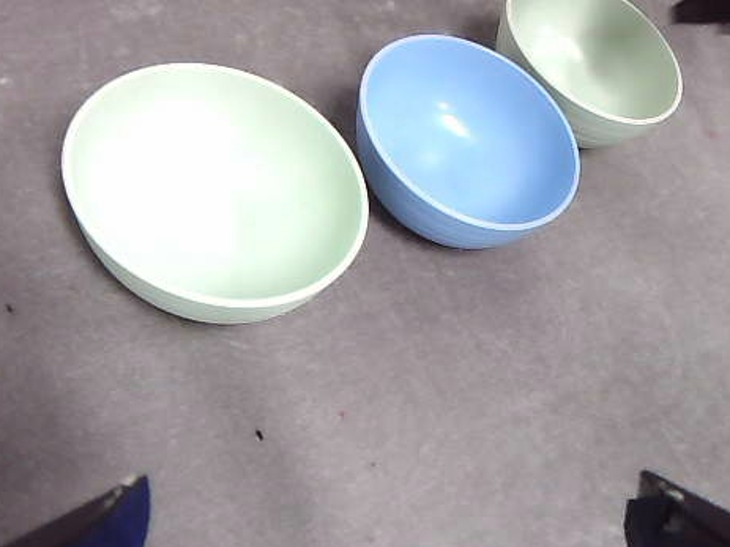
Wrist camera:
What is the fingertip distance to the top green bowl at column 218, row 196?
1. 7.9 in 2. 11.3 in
2
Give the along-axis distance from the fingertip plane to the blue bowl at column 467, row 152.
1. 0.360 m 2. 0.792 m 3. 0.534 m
1
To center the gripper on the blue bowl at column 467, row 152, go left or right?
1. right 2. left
1
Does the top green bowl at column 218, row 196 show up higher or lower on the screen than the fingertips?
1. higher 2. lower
1
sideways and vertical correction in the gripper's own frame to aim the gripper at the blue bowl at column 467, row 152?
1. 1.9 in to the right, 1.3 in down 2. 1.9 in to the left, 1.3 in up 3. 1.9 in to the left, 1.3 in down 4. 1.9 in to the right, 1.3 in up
4
